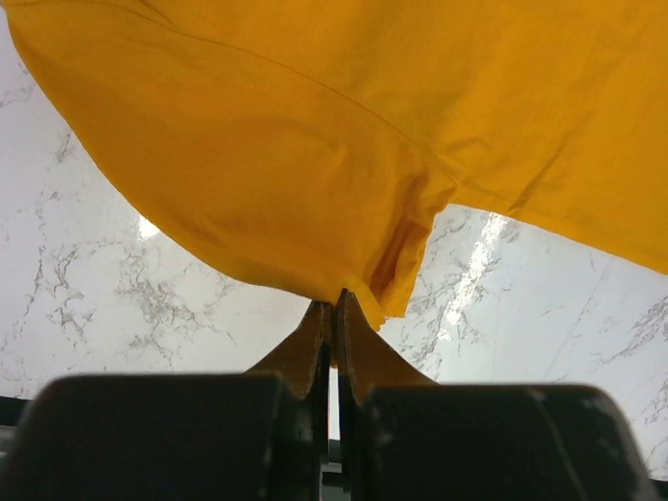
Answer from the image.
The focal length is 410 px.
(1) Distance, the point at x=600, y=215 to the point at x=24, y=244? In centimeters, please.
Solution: Approx. 31.3 cm
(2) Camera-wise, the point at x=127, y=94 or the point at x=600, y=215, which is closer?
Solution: The point at x=127, y=94
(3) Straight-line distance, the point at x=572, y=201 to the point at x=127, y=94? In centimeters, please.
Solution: Approx. 23.7 cm
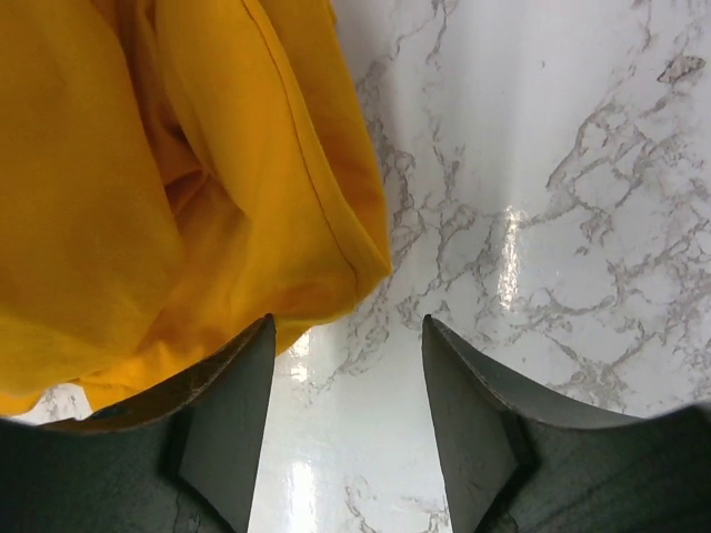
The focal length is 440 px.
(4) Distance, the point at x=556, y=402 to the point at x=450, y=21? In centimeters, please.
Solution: Approx. 12.9 cm
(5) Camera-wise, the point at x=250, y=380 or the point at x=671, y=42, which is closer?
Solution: The point at x=250, y=380
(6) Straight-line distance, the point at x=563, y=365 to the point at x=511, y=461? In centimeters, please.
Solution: Approx. 11.2 cm
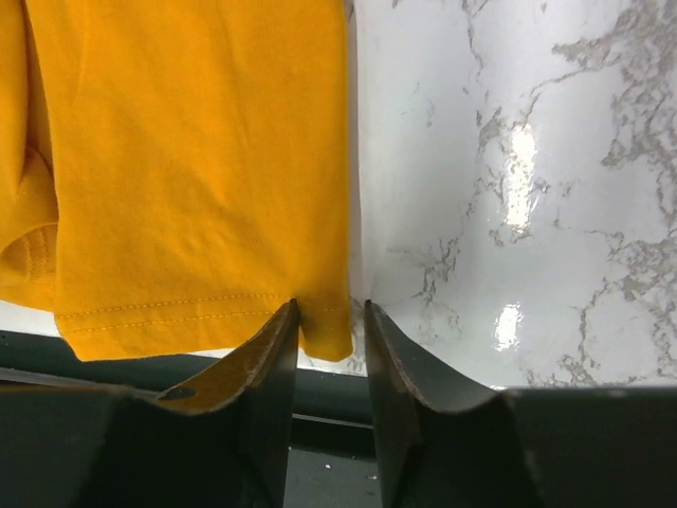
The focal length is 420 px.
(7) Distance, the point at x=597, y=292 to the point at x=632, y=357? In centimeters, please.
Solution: Approx. 2.6 cm
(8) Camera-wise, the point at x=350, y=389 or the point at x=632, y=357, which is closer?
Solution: The point at x=632, y=357
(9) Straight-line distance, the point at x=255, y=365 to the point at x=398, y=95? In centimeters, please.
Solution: Approx. 9.0 cm
